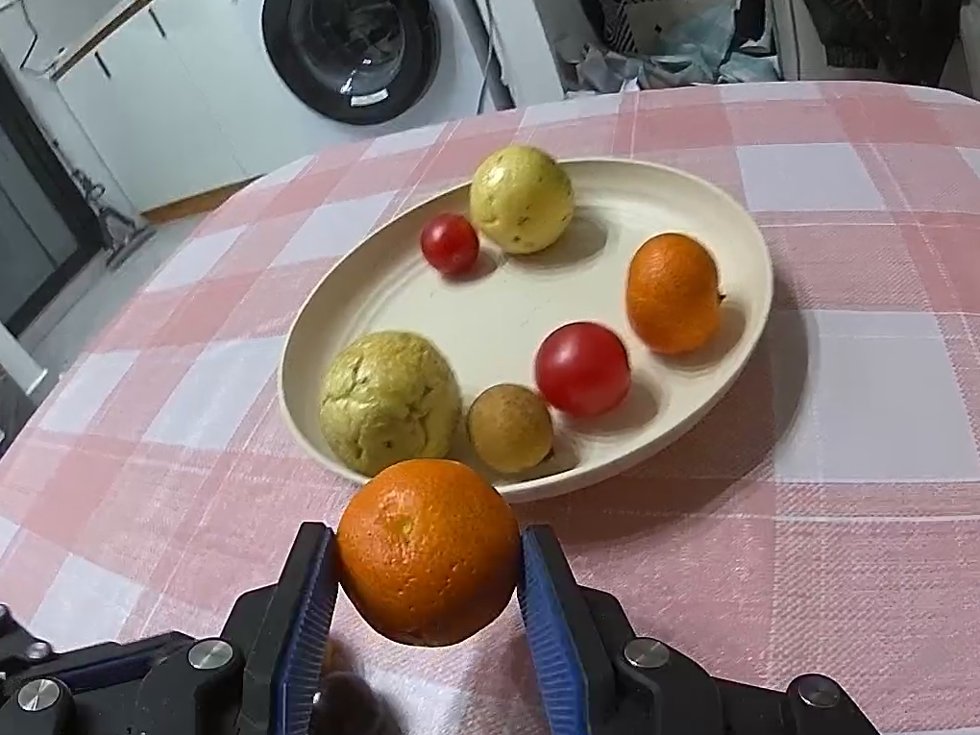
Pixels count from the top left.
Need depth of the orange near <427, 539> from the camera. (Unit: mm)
about 107 millimetres
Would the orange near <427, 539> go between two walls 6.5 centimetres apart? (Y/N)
Y
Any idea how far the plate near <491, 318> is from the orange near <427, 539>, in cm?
about 15.1 centimetres
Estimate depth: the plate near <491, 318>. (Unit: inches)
about 9.6 inches
